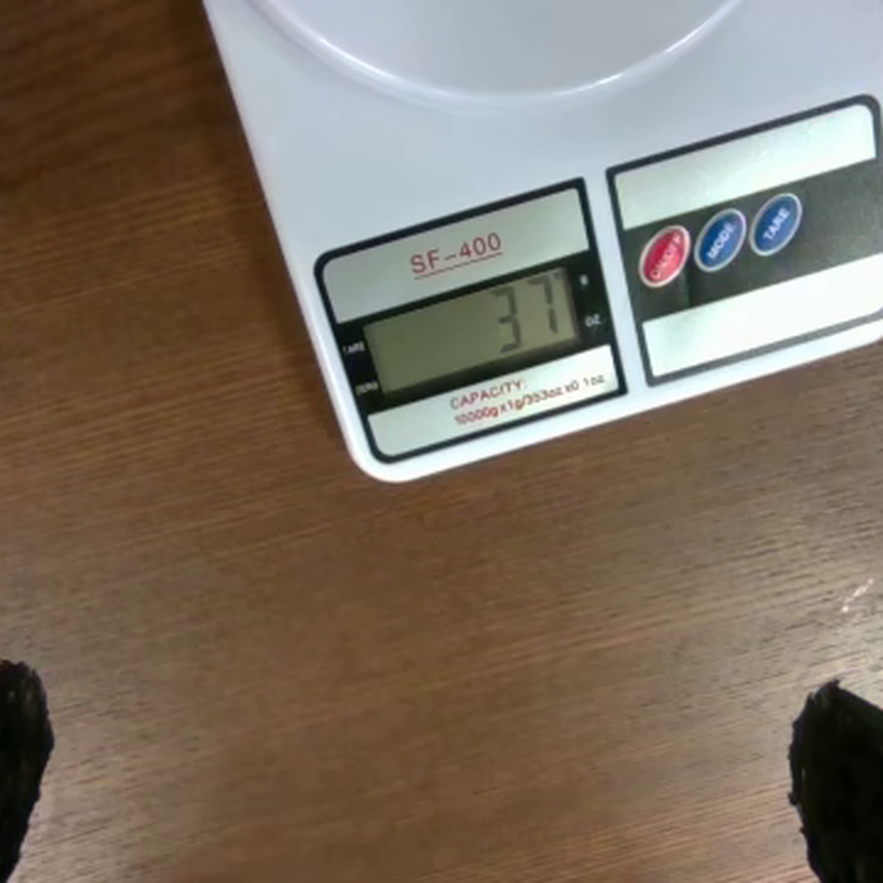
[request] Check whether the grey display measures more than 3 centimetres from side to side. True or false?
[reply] False
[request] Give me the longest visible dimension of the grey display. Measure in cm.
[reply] 5.2 centimetres
